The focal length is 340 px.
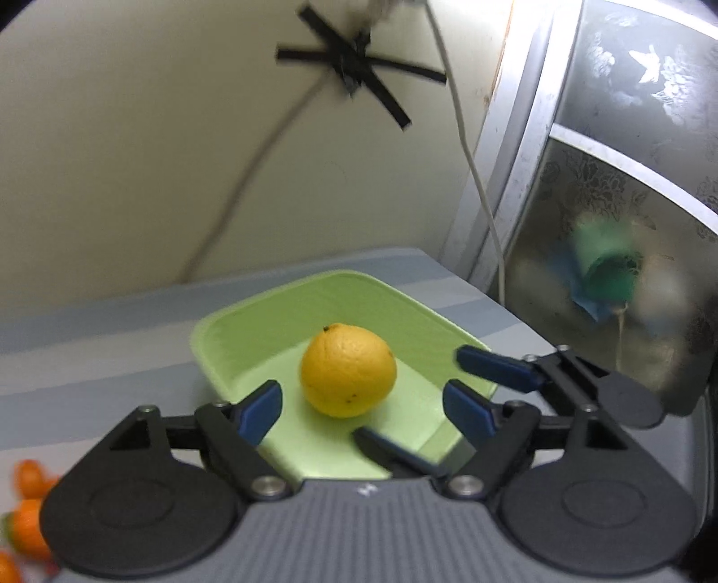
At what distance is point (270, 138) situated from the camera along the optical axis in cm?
30.3

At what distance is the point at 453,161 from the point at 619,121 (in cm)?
26.8

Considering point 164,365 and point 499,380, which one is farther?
point 164,365

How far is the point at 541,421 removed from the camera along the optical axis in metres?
0.088

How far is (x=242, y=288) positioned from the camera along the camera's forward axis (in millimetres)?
354

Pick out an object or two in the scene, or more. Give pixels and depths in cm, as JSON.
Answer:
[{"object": "pale green square plastic tray", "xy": [251, 314], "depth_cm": 24.2}]

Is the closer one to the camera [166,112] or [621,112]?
[166,112]

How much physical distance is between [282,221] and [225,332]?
0.191 meters

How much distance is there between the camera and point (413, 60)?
32.1 centimetres

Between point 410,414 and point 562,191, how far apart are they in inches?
15.76

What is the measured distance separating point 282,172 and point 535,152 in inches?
14.55

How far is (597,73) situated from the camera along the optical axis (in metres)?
0.298

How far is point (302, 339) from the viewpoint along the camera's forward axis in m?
0.288

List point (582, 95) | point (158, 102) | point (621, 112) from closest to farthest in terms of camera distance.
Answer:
point (158, 102) → point (621, 112) → point (582, 95)

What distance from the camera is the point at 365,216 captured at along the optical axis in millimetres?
438

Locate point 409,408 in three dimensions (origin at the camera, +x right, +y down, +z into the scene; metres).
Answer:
(0.032, 0.077, 0.252)

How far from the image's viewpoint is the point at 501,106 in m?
0.404

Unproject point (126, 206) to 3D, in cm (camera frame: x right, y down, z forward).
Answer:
(-23.7, -10.2, 25.4)
